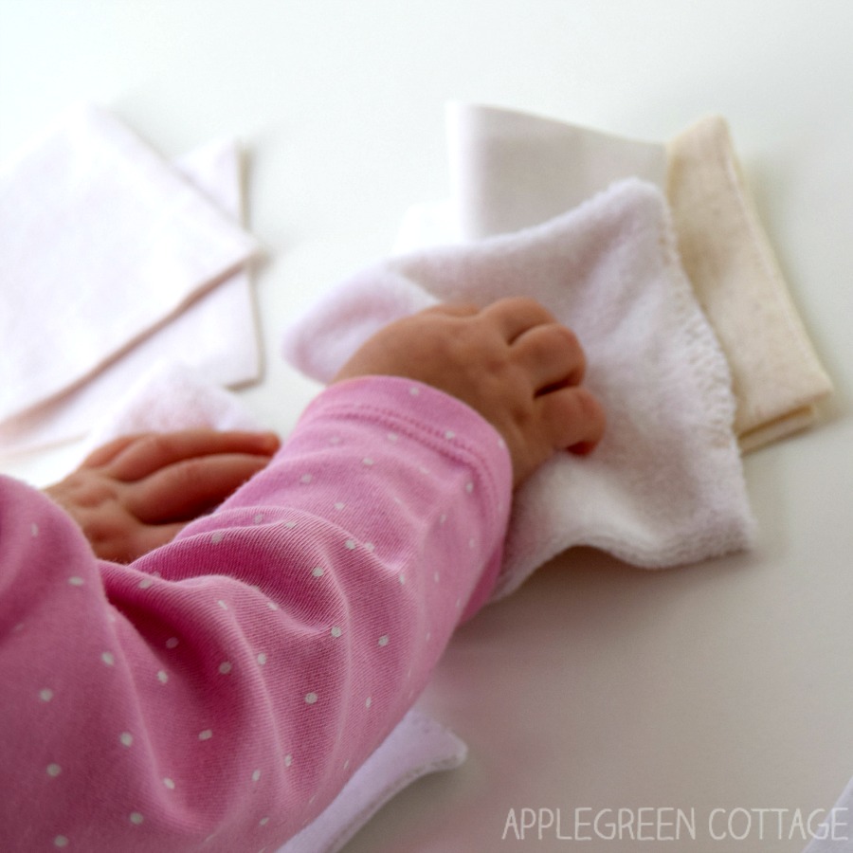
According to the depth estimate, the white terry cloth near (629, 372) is 441 mm from the camera.
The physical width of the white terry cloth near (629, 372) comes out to 120 mm.
